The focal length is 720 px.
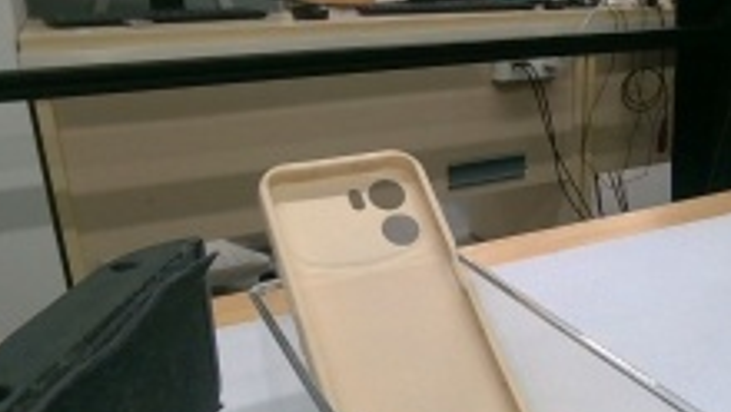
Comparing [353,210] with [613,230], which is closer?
[353,210]

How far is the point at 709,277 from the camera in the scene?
46.5cm

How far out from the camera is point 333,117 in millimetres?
1561

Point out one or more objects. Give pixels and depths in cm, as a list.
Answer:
- beige phone case (407, 330): 31.2 cm

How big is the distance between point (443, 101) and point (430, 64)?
1.326ft

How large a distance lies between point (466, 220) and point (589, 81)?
2.695 feet

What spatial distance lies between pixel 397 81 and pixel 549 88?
0.402m

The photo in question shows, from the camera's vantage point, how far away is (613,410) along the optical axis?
0.897 feet

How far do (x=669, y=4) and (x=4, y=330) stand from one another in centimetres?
165.3

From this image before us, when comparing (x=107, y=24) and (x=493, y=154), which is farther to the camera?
(x=493, y=154)

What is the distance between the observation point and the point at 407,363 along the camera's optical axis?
303 mm

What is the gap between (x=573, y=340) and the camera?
27.9 cm

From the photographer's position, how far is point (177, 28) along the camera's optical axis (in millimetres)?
1449

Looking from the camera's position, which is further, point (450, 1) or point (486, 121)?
point (450, 1)

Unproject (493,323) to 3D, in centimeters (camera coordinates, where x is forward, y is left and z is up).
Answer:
(31.8, -5.8, -5.3)

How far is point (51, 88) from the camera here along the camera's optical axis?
106.4cm

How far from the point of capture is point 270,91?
1499 mm

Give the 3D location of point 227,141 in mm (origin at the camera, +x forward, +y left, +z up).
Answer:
(1500, 269, 129)
